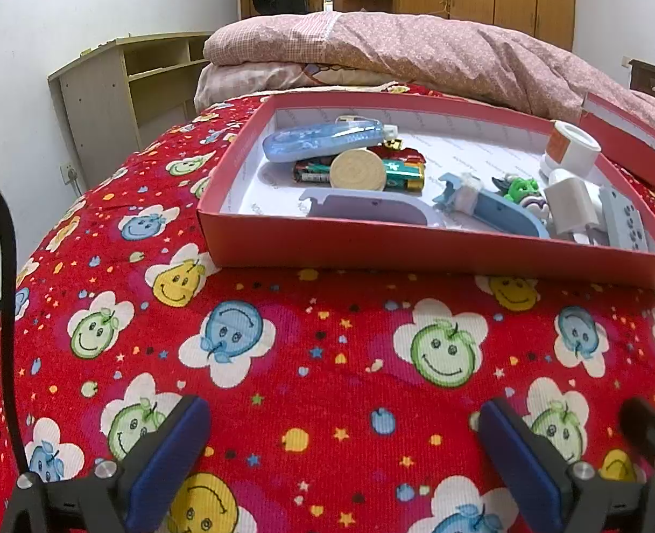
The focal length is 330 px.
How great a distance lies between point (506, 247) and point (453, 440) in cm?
8.1

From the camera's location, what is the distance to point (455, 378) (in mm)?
110

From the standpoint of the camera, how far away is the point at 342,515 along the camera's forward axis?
0.079 metres

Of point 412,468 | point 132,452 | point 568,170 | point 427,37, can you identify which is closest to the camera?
point 132,452

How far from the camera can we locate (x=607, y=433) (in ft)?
0.275

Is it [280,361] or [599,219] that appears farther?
[599,219]

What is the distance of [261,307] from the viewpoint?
0.447ft

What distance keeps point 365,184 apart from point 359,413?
11.8 centimetres

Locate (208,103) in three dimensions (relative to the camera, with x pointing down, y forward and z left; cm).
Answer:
(-40.3, 69.9, 29.0)

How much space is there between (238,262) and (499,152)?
9.12 inches

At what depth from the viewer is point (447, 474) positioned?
85 mm

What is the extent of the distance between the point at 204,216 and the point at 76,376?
0.308ft

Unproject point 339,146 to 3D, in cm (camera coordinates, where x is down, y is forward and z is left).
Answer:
(-7.3, 19.2, -0.7)

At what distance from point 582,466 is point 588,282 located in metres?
0.127

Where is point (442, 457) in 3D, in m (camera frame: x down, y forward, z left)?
(0.061, 0.090, -0.037)

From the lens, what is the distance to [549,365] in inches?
4.31

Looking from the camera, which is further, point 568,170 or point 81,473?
point 568,170

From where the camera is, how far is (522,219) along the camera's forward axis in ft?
0.500

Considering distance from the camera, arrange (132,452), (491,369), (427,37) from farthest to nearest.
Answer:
1. (427,37)
2. (491,369)
3. (132,452)

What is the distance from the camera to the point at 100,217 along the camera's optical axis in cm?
19.2

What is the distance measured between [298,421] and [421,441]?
0.042 metres

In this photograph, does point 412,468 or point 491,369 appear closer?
point 412,468

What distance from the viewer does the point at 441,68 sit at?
0.593m
